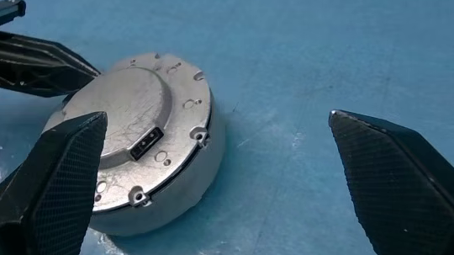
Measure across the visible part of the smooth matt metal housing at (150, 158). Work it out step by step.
True size ≈ 8.3 cm
Endpoints: (107, 70), (179, 215)
Apparent size = √((179 - 107)² + (215 - 70)²) = 162 px
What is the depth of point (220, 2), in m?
0.27
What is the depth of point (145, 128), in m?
0.15
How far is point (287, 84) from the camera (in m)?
0.20
